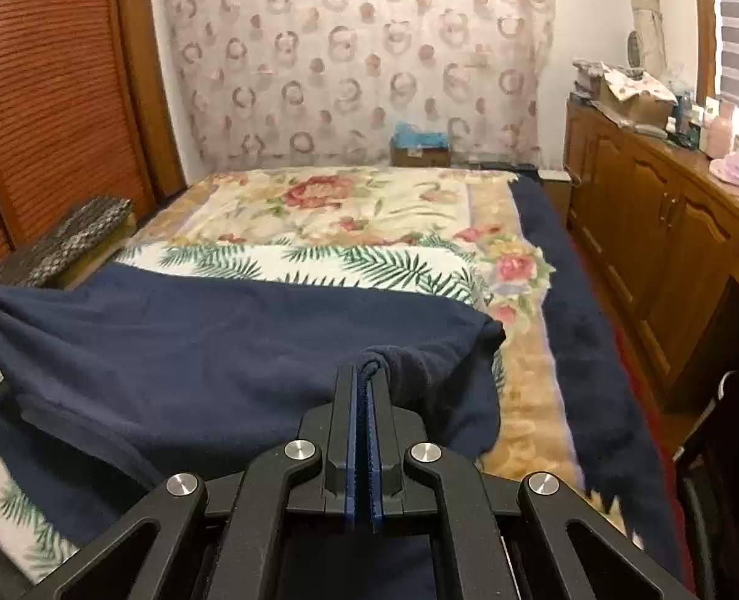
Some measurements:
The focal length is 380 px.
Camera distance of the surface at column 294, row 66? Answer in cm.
The surface at column 294, row 66 sits about 185 centimetres away.
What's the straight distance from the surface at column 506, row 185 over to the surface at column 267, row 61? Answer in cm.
approx 154 centimetres
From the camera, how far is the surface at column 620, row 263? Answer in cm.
About 139 centimetres.
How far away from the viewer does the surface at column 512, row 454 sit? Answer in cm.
The camera is 50 centimetres from the surface at column 512, row 454.
